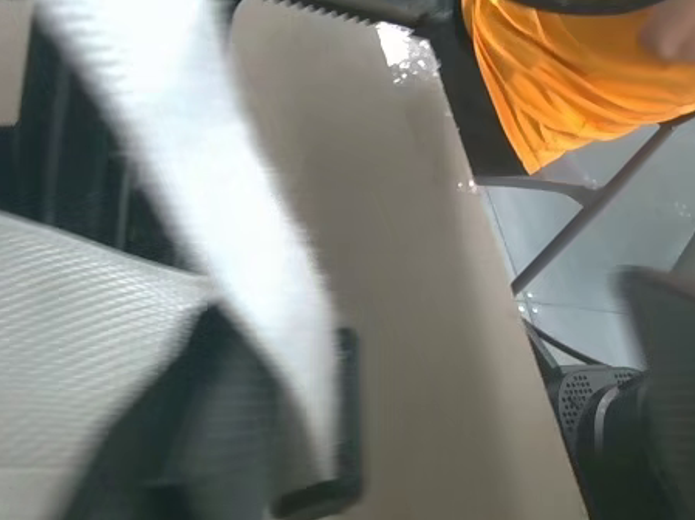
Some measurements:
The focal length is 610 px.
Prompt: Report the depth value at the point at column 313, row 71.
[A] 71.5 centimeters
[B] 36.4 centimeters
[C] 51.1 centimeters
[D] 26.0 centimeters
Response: D

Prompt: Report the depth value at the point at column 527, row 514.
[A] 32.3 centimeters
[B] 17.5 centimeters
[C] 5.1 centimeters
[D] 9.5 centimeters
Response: B

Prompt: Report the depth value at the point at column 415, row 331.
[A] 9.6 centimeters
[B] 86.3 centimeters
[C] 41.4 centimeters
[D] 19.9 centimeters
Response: D

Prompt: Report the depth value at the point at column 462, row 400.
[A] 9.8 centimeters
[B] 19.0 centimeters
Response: B

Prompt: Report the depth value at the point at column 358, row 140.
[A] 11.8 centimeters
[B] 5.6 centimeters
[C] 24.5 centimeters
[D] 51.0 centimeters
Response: C

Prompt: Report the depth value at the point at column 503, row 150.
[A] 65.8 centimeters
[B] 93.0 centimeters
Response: B

